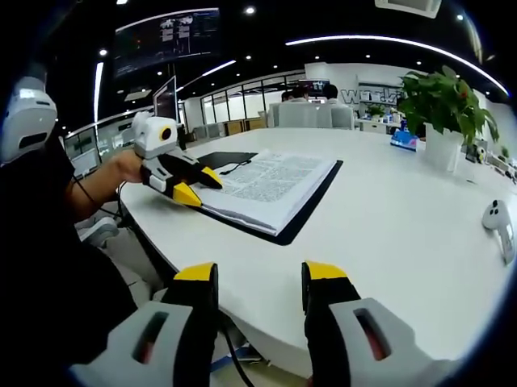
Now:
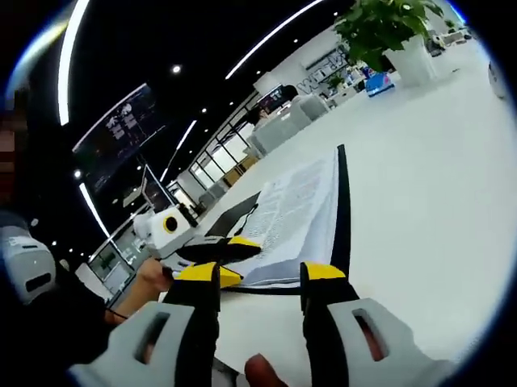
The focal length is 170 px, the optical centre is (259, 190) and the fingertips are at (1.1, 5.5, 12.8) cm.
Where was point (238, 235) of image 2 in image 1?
[224, 174]
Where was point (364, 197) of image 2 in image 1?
[332, 203]
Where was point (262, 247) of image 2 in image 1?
[238, 190]
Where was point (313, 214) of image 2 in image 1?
[291, 191]
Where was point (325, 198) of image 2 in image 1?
[305, 186]
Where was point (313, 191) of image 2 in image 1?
[301, 177]
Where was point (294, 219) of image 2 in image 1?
[275, 187]
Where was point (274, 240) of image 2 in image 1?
[252, 192]
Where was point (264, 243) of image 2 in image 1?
[242, 190]
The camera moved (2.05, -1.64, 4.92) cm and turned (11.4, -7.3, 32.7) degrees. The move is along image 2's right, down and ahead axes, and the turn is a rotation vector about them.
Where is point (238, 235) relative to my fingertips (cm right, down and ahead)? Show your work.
Match in image 1: (224, 174)
Lens distortion: too large to triangulate
Depth by eye ≈ 31.7 cm
Right of the camera = (x − centre x) × depth ÷ focal length = (238 − 259) × 31.7 ÷ 170 = -3.9 cm
Down from the camera = (y − centre y) × depth ÷ focal length = (235 − 190) × 31.7 ÷ 170 = 8.4 cm
Offset = (right, down, depth) − fingertips = (-3.9, 8.4, 31.7) − (1.1, 5.5, 12.8) = (-5.0, 2.9, 18.9) cm
Would closing now pinch that exact spot? no
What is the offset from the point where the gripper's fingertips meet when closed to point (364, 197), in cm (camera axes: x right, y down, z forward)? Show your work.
Match in image 1: (332, 203)
Lens distortion: too large to triangulate
Depth by eye ≈ 16.2 cm
Right of the camera ≈ 11.7 cm
Down from the camera ≈ 0.8 cm
Offset = (right, down, depth) − fingertips = (11.7, 0.8, 16.2) − (1.1, 5.5, 12.8) = (10.6, -4.7, 3.4) cm
Would closing now pinch that exact spot? no
